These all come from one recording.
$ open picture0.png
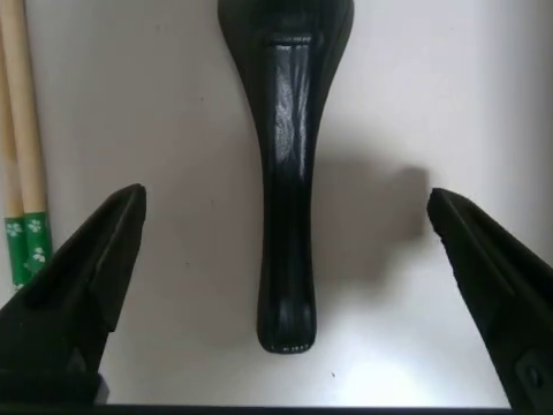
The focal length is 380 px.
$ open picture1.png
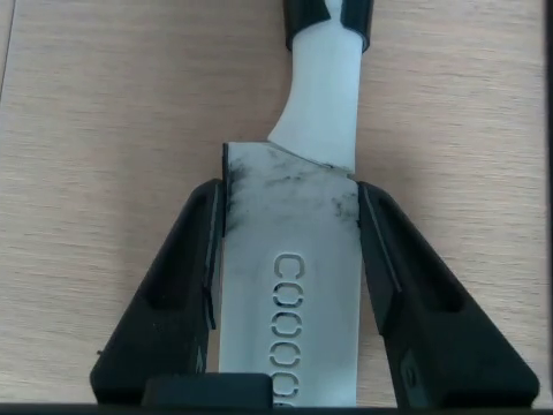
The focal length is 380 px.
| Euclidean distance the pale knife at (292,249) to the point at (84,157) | 9.0 centimeters |
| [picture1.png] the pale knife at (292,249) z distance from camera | 11.6 centimeters |
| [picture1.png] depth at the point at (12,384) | 13.9 centimeters |
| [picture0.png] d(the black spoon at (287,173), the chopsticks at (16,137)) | 10.1 centimeters |
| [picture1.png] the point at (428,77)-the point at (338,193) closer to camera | the point at (338,193) |
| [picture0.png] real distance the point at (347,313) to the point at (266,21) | 11.3 centimeters |
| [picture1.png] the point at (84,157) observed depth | 14.3 centimeters |
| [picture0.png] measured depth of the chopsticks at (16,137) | 13.4 centimeters |
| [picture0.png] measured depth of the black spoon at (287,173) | 12.7 centimeters |
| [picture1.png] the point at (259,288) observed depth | 11.5 centimeters |
